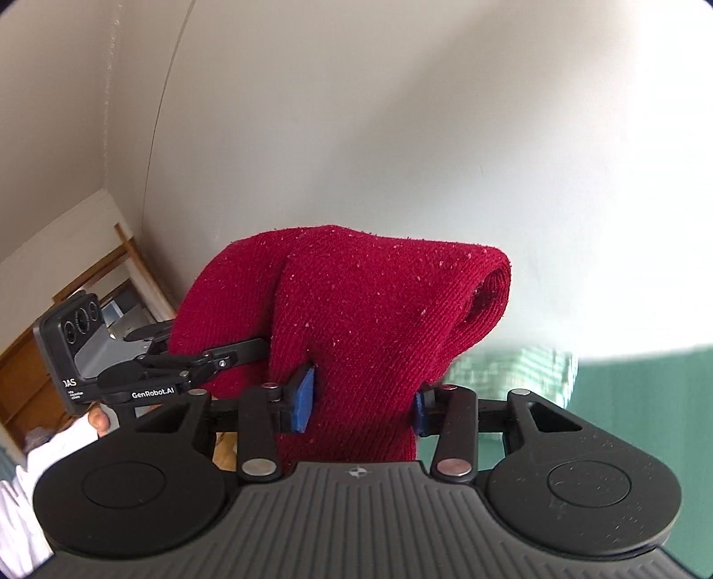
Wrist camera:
estimated depth of the spot at pixel (x=385, y=173) (inches): 21.9
distance camera to the spot at pixel (x=439, y=49) (inches): 14.3
farther object (the spot at pixel (x=366, y=220) | the spot at pixel (x=615, y=348)): spot at pixel (x=366, y=220)
measured depth of the spot at pixel (x=596, y=406) (inches): 18.6
more distant: the spot at pixel (x=514, y=214) or the spot at pixel (x=273, y=199): spot at pixel (x=273, y=199)
